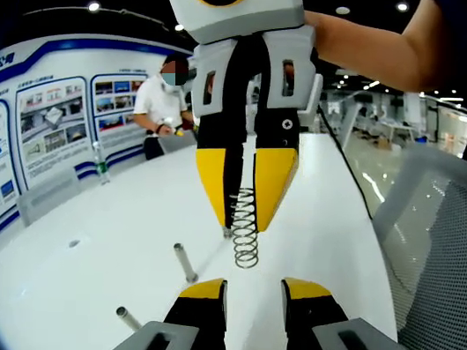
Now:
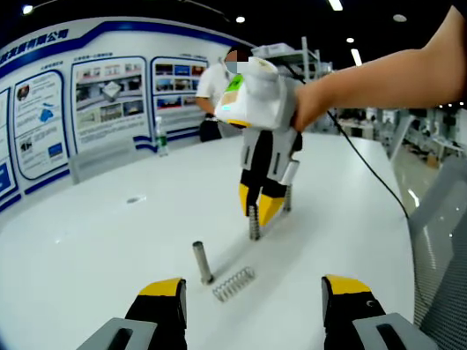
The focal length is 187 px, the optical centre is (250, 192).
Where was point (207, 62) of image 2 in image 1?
[146, 75]
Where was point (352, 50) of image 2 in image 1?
hidden
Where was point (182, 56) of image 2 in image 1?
[122, 72]
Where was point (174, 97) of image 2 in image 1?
[115, 116]
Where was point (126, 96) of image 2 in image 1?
[68, 121]
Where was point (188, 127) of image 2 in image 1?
[130, 147]
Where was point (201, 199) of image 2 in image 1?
[138, 234]
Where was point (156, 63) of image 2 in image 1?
[96, 82]
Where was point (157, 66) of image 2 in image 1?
[97, 85]
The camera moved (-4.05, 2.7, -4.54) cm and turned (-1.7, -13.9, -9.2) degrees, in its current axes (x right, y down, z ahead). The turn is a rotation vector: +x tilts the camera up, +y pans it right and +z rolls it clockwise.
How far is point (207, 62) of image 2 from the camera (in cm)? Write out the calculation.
In image 1: (146, 75)
Lens distortion: too large to triangulate
Depth by eye ≈ 224.1 cm
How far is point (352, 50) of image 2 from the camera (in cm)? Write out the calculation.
In image 1: hidden, so can't triangulate
Depth by eye ≈ 307.8 cm
